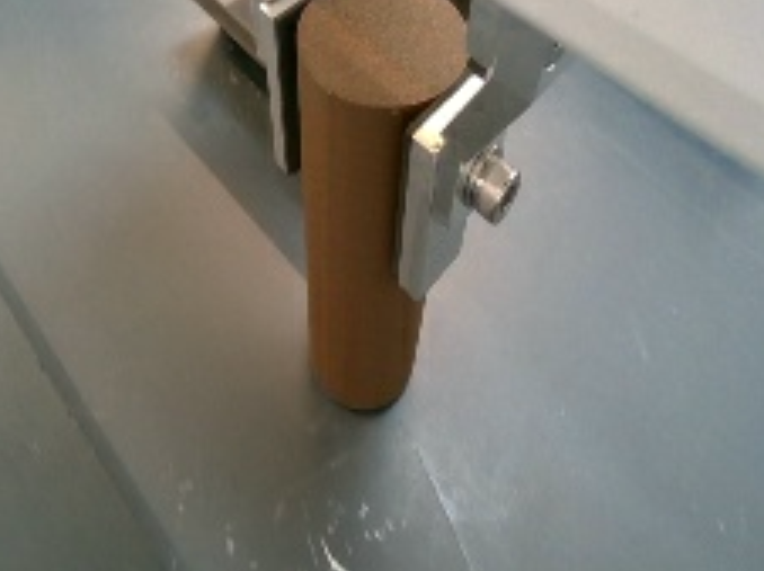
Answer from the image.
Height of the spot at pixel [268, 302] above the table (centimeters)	0.0
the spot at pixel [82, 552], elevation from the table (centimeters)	2.6
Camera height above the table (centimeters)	17.6
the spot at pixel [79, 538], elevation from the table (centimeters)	2.5
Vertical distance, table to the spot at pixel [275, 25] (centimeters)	9.6
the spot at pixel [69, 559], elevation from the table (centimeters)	2.8
